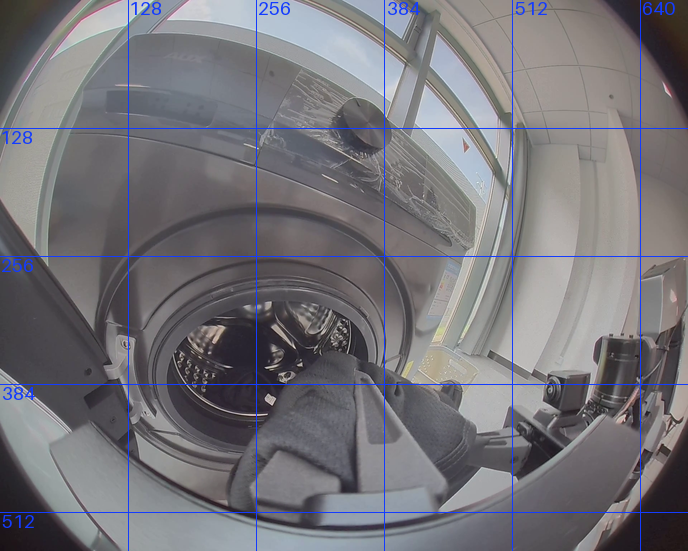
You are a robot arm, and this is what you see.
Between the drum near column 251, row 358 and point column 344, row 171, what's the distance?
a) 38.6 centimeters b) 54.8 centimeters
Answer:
b
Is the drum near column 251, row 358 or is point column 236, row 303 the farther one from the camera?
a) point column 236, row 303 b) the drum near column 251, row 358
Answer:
b
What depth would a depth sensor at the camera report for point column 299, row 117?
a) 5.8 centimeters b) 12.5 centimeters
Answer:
b
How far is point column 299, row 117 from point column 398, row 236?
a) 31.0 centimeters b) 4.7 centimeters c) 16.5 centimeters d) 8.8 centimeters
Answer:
c
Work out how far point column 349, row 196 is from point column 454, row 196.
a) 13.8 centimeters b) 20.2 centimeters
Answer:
b
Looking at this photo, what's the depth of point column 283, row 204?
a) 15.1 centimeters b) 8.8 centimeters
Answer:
a
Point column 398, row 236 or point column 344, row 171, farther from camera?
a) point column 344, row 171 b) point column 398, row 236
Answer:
b
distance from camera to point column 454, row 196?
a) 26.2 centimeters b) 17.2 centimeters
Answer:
a
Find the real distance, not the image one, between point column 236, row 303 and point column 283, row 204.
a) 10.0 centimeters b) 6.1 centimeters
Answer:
a
